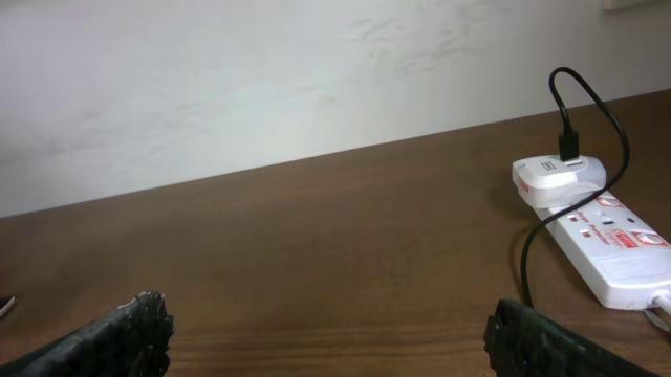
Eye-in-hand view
[request] I'd like to know which is nearer the camera: the surface at (373, 182) or the surface at (545, 185).
[reply] The surface at (545, 185)
[request] how much further is the surface at (152, 183) than the surface at (208, 313) from the cam
[reply] 13.7 in
[request] How much distance separates the camera from the surface at (261, 173)?
[reply] 25.1 in
[request] Tell me which of the surface at (198, 355) and the surface at (498, 208) is more distant from the lens.
[reply] The surface at (498, 208)
